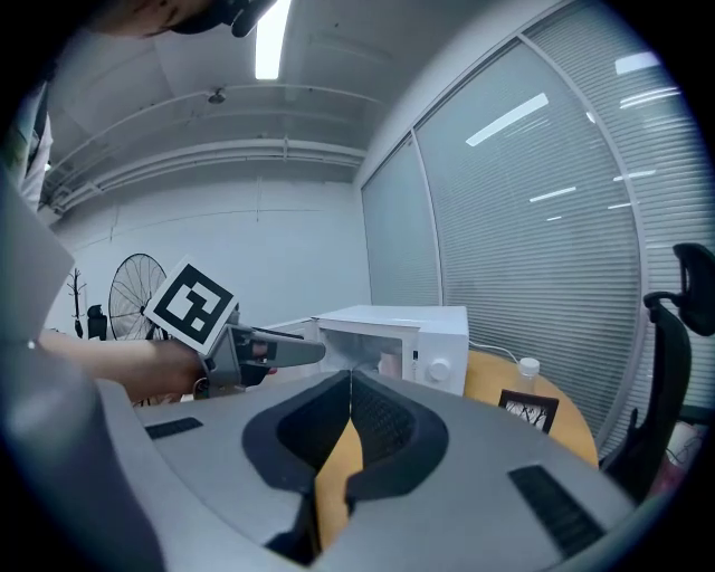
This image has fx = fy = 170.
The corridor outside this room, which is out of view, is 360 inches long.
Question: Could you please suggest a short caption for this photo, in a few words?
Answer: Gripper facing a white microwave

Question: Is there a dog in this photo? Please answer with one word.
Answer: No

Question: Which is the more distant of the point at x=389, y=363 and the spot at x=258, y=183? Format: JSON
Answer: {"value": "spot at x=258, y=183"}

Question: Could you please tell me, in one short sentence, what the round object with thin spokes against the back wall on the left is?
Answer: It is a large black fan.

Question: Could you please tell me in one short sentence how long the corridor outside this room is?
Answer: The corridor is 360 inches long.

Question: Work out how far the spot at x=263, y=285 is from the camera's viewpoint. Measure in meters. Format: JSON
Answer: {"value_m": 1.837}

